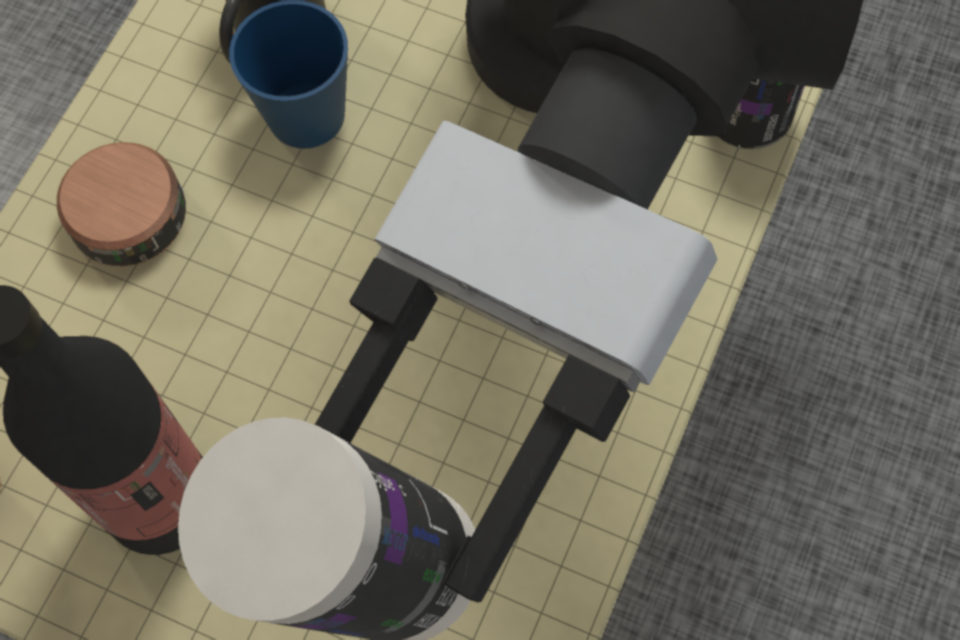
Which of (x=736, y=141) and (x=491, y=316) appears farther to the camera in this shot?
(x=736, y=141)

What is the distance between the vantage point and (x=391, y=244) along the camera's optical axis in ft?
1.82

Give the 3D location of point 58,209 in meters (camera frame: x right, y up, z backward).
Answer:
(-0.293, 0.077, -0.944)

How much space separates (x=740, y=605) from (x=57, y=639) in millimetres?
877

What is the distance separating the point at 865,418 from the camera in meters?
1.61

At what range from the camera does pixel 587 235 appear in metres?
0.53

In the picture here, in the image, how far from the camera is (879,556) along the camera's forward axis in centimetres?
154.0

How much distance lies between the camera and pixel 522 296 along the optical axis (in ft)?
1.75

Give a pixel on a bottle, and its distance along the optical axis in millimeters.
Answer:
(320,535), 442 millimeters

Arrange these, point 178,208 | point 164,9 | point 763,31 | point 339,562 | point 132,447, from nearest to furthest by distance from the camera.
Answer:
point 339,562
point 763,31
point 132,447
point 178,208
point 164,9

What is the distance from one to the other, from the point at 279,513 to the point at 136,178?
1.818 ft

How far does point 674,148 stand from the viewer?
547mm

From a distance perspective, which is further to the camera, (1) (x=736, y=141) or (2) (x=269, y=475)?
(1) (x=736, y=141)

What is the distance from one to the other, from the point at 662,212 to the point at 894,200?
2.802 ft

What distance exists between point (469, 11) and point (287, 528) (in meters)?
0.63

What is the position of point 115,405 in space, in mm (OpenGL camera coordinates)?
(-188, -44, -701)

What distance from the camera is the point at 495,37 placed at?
3.238ft

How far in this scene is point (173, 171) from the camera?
3.131ft
